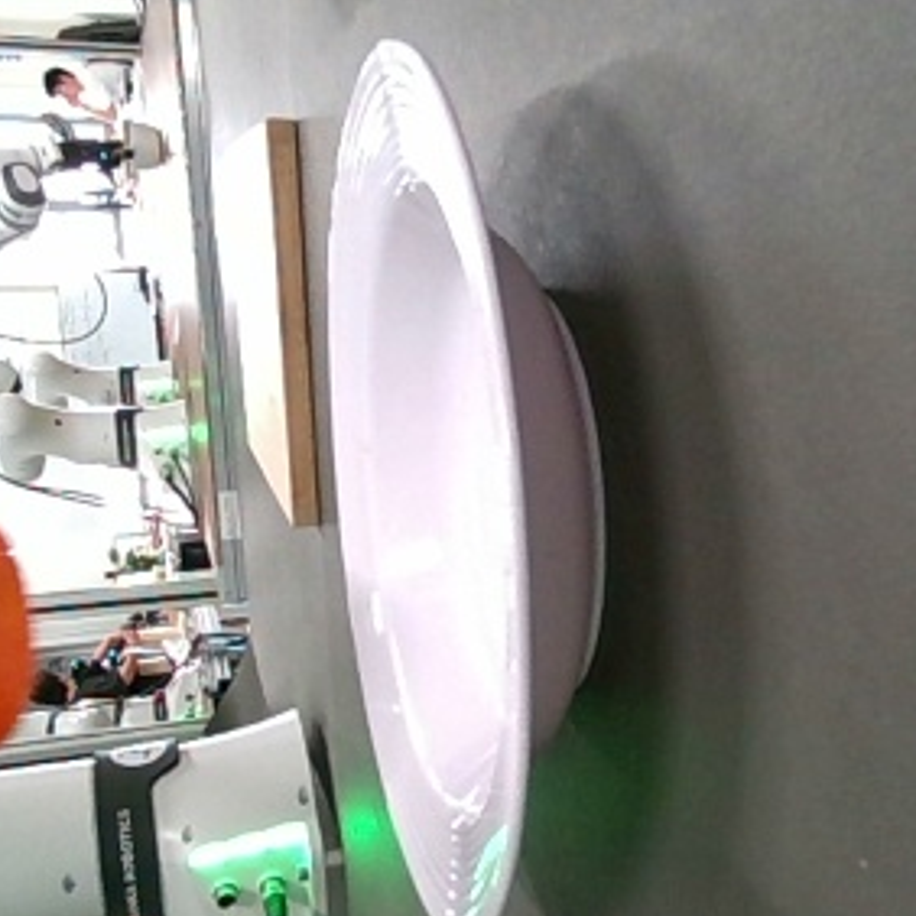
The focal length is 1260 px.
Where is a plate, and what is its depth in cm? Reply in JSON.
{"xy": [462, 430], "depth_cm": 35.8}
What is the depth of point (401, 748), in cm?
37.5
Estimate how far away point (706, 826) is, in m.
0.241
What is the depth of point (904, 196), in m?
0.163
